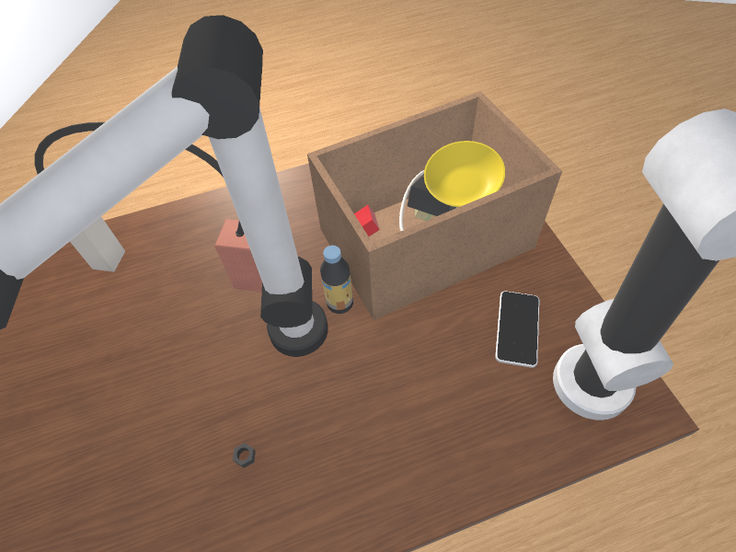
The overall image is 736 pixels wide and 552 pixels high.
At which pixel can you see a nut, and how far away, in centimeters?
(239, 451), 87.4 centimeters

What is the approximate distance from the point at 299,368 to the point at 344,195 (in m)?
0.37

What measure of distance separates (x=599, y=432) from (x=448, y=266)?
1.259ft

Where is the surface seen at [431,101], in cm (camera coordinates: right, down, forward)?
(31.7, -86.3, 259.2)

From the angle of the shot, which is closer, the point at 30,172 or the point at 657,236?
the point at 657,236

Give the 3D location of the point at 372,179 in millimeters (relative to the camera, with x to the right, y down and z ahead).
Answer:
(9, -200, 1087)

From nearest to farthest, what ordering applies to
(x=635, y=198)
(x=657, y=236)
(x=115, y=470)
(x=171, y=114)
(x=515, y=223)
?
(x=171, y=114)
(x=657, y=236)
(x=115, y=470)
(x=515, y=223)
(x=635, y=198)

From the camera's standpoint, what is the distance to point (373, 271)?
34.88 inches

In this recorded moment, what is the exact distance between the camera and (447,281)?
1.03 meters

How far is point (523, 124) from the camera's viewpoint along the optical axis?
2.47m

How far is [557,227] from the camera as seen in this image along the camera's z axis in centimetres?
210.7

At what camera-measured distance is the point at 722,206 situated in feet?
1.51

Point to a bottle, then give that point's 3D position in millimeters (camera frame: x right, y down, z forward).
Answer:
(336,281), at (-57, 9, 936)

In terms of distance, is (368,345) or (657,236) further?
(368,345)

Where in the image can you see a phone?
(518, 329)

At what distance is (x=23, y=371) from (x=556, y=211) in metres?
1.90

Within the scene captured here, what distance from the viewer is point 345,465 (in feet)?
2.83

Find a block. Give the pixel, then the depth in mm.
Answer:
(367, 220), 1066 mm

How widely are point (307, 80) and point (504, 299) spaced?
2.10 metres

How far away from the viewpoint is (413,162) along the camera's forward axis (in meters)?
1.10

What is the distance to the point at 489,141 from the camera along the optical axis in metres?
1.07
